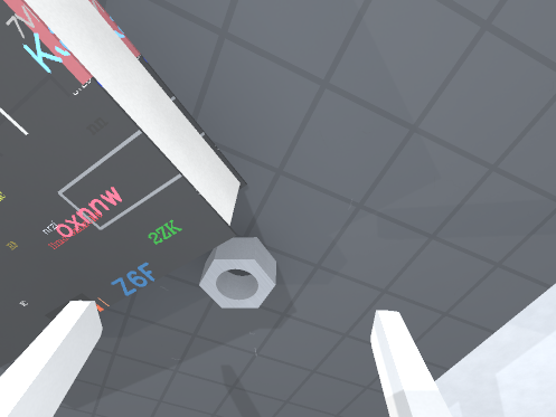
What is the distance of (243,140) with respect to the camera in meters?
0.12

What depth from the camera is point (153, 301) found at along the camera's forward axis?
0.529 feet

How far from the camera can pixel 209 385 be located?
0.20m

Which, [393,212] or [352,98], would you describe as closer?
[352,98]

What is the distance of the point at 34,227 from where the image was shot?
101 mm

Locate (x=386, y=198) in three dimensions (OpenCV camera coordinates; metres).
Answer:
(0.040, -0.004, 0.129)

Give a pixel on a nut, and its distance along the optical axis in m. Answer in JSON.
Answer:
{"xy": [237, 285], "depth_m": 0.146}

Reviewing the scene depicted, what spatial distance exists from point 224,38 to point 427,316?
5.66 inches

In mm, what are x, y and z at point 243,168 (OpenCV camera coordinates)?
(-12, -14, 124)

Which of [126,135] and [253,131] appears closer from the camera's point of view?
[126,135]

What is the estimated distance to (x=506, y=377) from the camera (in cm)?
129.1

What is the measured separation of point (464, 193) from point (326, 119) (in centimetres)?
5.9

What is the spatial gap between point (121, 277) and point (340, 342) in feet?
0.36

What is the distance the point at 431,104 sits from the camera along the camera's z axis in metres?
0.11

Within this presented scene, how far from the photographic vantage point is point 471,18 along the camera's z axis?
0.10 metres

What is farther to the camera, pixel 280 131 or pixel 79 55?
pixel 280 131

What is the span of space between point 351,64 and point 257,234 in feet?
0.23

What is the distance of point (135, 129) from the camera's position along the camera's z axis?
0.08 metres
